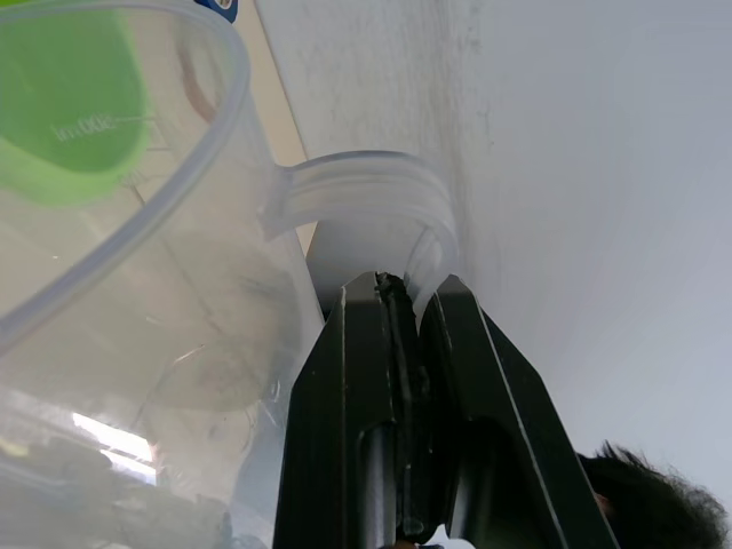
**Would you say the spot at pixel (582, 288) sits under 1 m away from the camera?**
Yes

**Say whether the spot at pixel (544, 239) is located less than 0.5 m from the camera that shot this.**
No

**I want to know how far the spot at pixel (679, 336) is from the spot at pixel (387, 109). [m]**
0.694 m

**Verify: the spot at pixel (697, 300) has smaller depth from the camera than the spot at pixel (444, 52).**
No

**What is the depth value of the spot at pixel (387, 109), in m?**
0.658 m

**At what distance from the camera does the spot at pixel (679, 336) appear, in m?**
0.838 m

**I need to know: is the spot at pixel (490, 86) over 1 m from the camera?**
No

